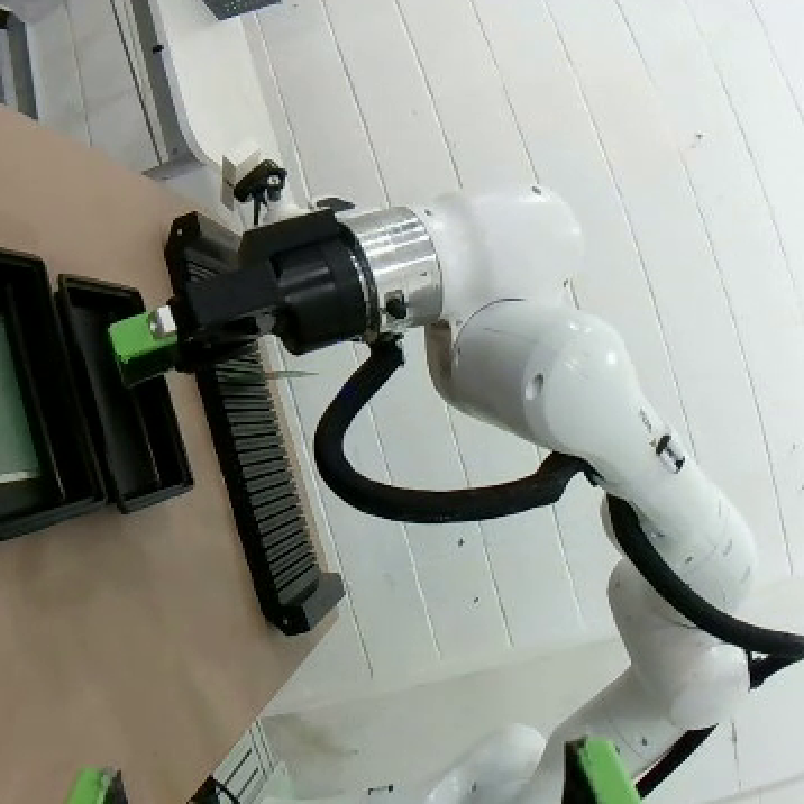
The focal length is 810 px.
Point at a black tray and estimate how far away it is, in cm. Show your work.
Pixel: (144, 468)
Opposite edges: (91, 279), (155, 502)
Span in pixels = sqrt((155 - 91)^2 + (502 - 279)^2) = 232 px
True span: about 19.0 cm
Distance from the camera = focal length * true span / span in pixels = 810 * 19.0 / 232 = 66.3 cm
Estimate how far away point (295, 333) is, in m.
0.506
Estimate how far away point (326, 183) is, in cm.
203.1
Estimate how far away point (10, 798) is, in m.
0.415
